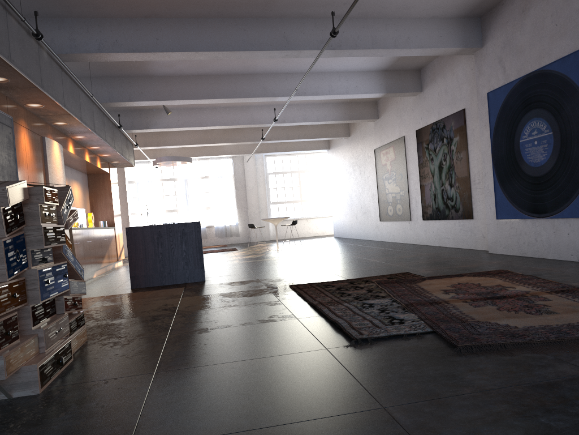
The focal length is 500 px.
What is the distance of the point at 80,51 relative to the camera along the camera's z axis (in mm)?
7115

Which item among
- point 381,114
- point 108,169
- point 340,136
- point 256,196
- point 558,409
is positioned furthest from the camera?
point 256,196

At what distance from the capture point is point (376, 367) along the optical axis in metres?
2.86

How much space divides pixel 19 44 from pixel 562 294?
6079mm

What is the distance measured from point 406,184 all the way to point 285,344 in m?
9.59

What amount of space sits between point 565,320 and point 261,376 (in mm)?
2120

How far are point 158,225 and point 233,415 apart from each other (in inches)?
236

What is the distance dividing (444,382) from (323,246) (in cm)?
1221

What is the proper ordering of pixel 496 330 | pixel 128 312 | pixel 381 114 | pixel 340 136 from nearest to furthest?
pixel 496 330, pixel 128 312, pixel 381 114, pixel 340 136

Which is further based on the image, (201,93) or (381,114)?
(381,114)

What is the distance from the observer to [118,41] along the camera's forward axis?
7.22 m

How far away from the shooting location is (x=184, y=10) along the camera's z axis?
715 centimetres

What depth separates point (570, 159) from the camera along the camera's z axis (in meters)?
6.60

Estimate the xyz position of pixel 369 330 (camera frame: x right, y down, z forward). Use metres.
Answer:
(0.43, 0.74, 3.65)

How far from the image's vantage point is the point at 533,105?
7.24 m

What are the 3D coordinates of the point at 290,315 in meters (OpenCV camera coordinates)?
(-0.19, 0.80, 4.61)

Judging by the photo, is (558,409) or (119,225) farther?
(119,225)

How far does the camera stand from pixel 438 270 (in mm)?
6934

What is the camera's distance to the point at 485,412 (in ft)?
6.95

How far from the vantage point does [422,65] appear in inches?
431

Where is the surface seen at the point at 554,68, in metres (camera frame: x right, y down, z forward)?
(3.28, -2.16, 6.75)

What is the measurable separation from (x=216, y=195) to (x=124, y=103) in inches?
452
